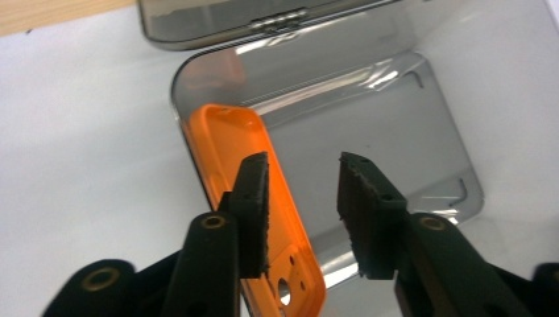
So which is further, the grey lid at (263, 20) or the spot at (293, 145)?
The spot at (293, 145).
Can you tell how far the spot at (210, 124) is from the camera?
17.2 centimetres.
Where along the depth axis is the spot at (226, 56), counting from the camera?
15.1 centimetres.
Does the camera see the spot at (522, 50) at a greater distance than the spot at (202, 211)? Reply YES or NO.
YES.
How far is it from the grey lid at (263, 20) over to the spot at (140, 114)?
13.3 centimetres.
How far would I have to move to get from the spot at (202, 211) to the spot at (522, 50) in a straight line?
35.2 centimetres.
What distance separates the spot at (100, 54) from the spot at (293, 145)?
16.8 centimetres.
